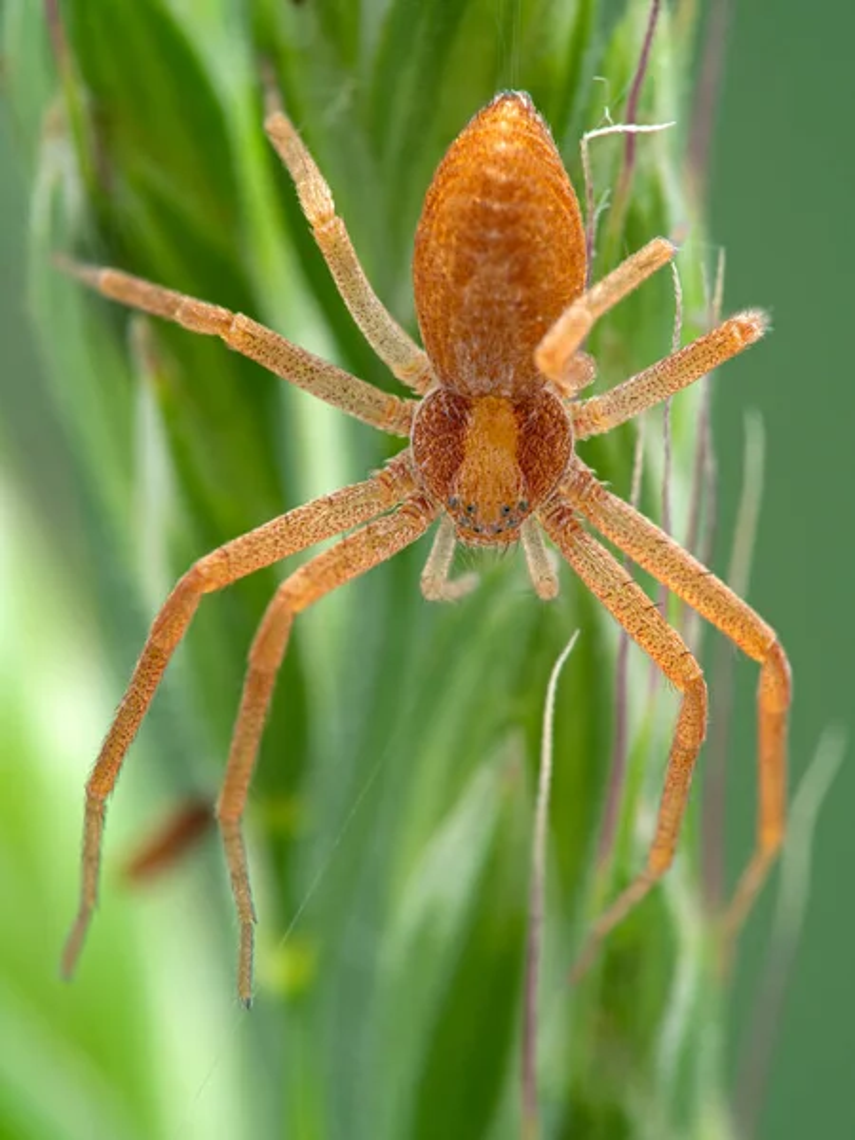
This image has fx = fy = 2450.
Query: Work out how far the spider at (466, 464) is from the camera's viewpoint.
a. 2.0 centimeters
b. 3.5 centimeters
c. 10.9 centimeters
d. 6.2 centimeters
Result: b
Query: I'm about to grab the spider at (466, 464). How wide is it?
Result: 1.1 centimeters
